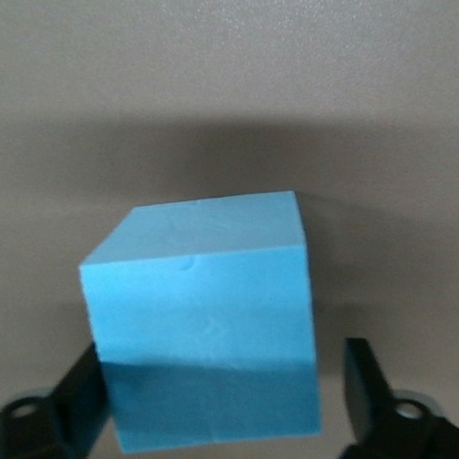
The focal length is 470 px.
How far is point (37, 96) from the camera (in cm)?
15.3
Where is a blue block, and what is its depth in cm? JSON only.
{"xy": [198, 288], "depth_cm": 11.6}
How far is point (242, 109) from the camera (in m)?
0.155
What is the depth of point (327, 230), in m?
0.167
